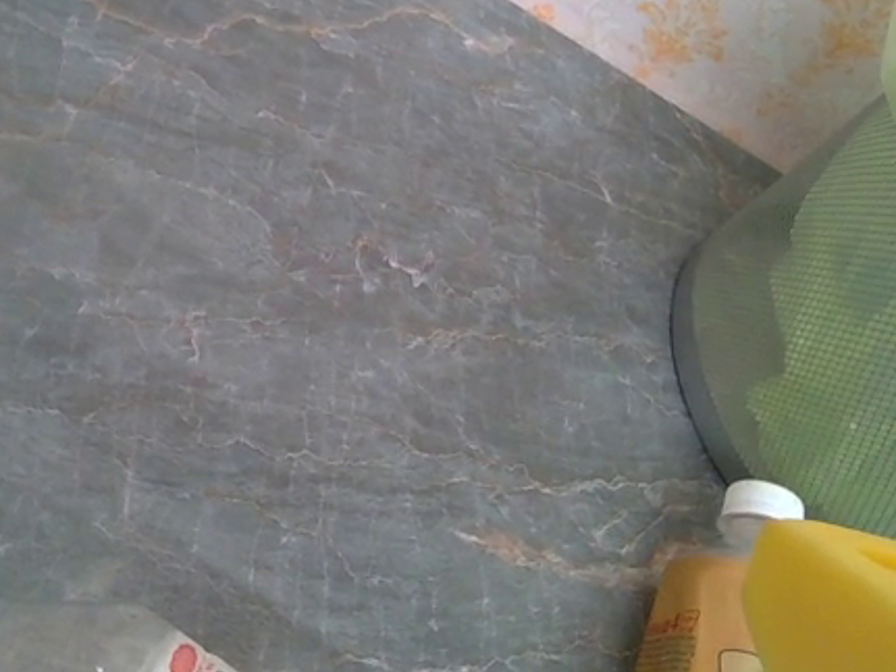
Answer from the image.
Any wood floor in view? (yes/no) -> no
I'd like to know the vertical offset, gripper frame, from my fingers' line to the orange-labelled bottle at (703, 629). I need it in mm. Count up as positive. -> -177
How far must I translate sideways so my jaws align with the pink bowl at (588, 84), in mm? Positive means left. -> can't see any pink bowl
